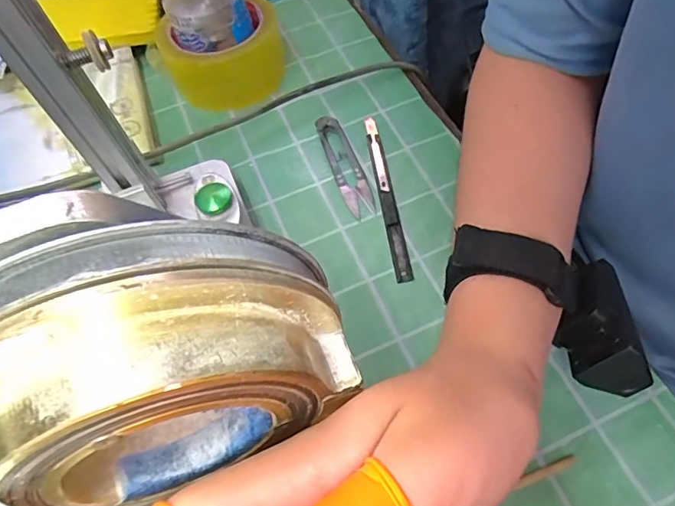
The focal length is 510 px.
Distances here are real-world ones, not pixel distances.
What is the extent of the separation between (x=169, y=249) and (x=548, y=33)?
0.814 ft

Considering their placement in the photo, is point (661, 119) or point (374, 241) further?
point (374, 241)

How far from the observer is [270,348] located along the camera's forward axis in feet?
0.453

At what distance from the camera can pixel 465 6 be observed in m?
0.686

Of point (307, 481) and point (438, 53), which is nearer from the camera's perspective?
point (307, 481)

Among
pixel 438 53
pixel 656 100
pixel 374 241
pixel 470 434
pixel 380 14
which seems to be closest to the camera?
pixel 470 434

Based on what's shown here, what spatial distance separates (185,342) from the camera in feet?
0.415

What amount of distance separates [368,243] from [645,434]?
0.673ft

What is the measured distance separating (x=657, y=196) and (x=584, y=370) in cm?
11.1

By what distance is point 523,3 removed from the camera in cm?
28.0

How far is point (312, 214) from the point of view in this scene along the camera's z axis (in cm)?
37.9

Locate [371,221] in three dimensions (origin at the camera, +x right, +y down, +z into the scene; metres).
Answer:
(0.026, -0.023, 0.369)

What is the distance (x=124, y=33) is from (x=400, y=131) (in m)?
0.271

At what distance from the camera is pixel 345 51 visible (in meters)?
0.472

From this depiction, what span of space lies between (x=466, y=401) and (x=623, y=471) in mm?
172

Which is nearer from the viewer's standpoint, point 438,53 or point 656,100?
point 656,100

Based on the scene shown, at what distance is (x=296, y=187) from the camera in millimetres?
396

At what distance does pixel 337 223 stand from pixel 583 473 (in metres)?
0.222

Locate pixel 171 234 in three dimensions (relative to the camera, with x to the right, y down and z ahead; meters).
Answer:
(-0.042, -0.005, 0.134)

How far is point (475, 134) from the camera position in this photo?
28.3 centimetres

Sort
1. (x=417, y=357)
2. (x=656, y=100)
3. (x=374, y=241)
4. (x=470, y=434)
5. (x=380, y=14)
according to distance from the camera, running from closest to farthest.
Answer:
(x=470, y=434) < (x=656, y=100) < (x=417, y=357) < (x=374, y=241) < (x=380, y=14)

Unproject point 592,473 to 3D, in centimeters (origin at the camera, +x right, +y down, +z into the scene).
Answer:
(13.9, 12.0, 26.2)

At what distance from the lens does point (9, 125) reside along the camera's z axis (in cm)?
44.4
